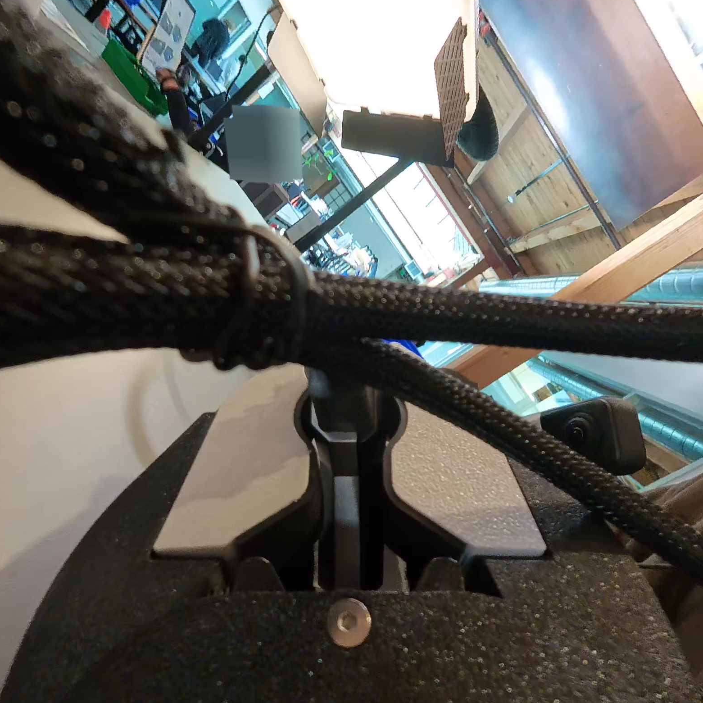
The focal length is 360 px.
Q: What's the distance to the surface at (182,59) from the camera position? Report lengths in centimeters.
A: 399.0 centimeters, roughly.
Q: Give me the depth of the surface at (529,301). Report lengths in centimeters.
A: 5.9 centimeters from the camera.
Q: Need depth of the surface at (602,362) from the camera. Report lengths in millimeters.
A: 3657 millimeters from the camera.
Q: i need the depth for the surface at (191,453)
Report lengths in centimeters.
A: The depth is 8.0 centimeters.
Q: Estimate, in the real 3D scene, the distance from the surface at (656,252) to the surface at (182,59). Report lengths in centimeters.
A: About 465.7 centimeters.
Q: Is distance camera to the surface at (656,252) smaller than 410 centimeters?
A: yes
